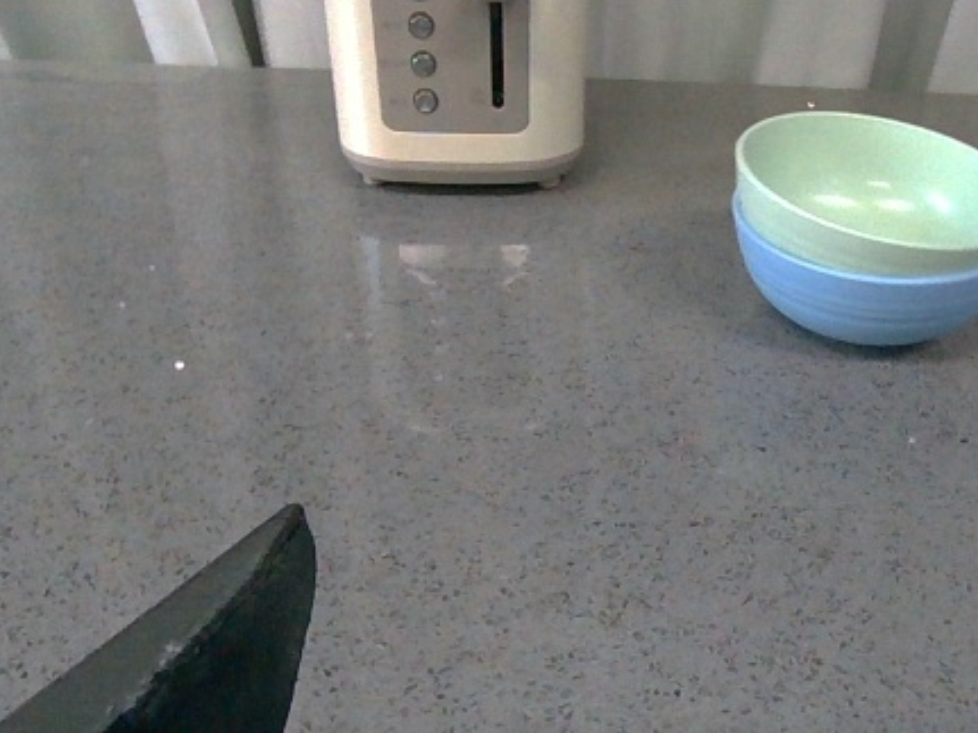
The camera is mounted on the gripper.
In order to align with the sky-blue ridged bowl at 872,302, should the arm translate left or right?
Right.
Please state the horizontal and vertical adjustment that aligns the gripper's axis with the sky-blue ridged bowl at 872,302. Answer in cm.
10.9 centimetres right and 10.8 centimetres down.
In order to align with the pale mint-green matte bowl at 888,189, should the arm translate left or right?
Right.
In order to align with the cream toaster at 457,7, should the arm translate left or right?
Left.
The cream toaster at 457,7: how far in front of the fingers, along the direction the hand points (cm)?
About 43.8 centimetres.
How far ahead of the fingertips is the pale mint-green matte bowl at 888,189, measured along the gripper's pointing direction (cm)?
About 38.7 centimetres.
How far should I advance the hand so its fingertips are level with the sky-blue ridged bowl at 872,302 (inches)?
About 10.6 inches.
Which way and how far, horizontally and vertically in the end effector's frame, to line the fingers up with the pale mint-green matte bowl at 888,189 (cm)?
14.8 centimetres right and 10.0 centimetres down.
